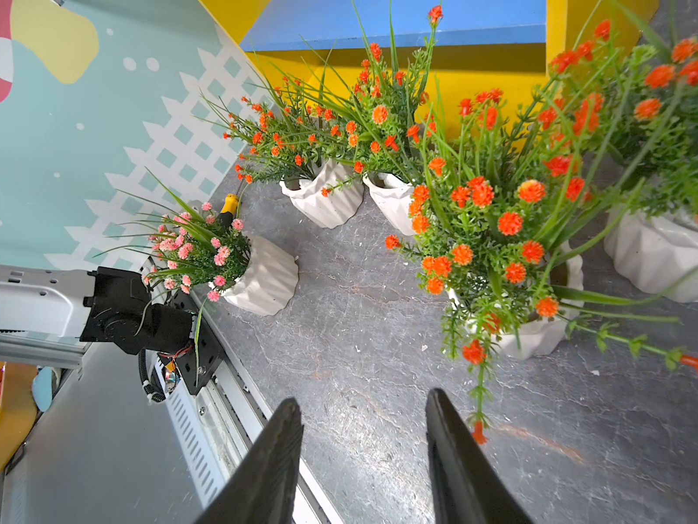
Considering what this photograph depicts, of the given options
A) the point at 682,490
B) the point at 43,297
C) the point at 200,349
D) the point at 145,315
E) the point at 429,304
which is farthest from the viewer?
the point at 200,349

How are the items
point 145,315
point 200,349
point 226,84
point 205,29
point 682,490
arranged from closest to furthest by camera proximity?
point 682,490 → point 145,315 → point 200,349 → point 205,29 → point 226,84

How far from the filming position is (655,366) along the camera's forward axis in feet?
0.654

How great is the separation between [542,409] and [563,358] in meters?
0.041

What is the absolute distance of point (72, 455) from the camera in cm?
53.4

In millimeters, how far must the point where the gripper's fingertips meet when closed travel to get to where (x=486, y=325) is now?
67

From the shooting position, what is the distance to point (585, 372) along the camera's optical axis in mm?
218

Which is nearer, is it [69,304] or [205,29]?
[69,304]

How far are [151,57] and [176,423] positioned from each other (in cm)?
60.5

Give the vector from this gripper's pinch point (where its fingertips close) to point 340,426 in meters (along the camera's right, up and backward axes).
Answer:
(-0.012, -0.107, -0.207)

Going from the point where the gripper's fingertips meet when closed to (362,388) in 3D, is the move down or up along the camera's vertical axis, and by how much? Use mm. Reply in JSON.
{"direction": "down", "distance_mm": 73}

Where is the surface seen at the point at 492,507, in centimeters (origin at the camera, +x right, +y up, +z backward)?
(2.8, -4.5, -5.8)

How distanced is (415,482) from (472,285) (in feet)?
0.637

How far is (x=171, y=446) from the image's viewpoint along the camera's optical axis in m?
0.417

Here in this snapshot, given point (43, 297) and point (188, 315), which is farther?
point (188, 315)

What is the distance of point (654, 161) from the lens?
14.3cm

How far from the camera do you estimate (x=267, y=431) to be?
7.9 cm

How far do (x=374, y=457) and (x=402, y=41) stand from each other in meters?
0.360

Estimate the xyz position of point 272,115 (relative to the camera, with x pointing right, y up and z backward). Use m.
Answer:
(-0.080, 0.143, -0.306)

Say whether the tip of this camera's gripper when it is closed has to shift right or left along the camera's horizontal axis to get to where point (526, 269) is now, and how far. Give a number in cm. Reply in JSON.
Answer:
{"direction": "right", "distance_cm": 7.8}

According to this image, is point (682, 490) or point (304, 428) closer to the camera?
point (682, 490)

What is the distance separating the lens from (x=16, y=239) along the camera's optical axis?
0.540m

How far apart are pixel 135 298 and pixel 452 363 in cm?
38.1

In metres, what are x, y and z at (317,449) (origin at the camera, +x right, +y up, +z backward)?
(-0.032, -0.179, -0.306)

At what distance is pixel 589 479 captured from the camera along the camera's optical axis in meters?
0.197

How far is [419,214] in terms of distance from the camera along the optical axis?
0.150 metres

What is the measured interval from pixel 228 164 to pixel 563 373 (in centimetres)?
74.3
